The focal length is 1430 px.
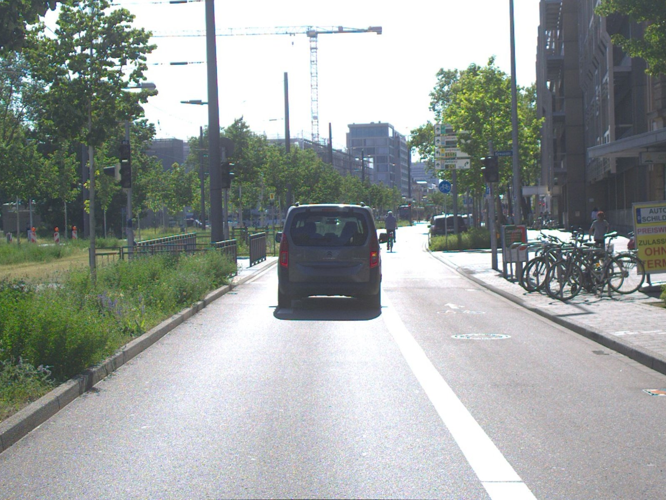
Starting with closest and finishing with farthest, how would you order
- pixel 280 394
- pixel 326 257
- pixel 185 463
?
pixel 185 463 < pixel 280 394 < pixel 326 257

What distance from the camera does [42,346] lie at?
41.9ft

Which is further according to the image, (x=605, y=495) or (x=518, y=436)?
(x=518, y=436)

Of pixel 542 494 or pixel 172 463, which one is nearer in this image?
pixel 542 494

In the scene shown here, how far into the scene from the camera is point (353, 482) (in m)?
8.54

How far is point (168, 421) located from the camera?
10.8 meters

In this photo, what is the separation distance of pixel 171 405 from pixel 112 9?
13159 millimetres

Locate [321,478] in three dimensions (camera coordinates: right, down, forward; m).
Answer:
(-0.07, 1.36, 8.56)

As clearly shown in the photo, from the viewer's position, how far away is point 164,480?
8.42 meters

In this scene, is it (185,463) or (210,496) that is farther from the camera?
(185,463)

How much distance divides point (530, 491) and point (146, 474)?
7.64 feet

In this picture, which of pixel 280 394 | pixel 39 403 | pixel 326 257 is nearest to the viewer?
pixel 39 403

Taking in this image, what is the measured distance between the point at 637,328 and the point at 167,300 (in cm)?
759

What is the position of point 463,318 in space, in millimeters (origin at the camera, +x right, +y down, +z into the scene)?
(2019, 1045, 22036)

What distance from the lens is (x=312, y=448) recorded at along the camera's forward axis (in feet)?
31.9

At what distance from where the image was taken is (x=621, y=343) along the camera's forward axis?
17.2 meters

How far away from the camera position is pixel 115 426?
1043cm

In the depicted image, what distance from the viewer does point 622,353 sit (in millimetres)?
16541

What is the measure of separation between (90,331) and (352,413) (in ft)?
9.62

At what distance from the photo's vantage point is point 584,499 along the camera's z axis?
7961 millimetres

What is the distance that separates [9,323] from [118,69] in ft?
37.6

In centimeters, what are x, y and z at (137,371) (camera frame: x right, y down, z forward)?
(-195, 120, 1422)

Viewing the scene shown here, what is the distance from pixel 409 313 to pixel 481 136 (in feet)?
142
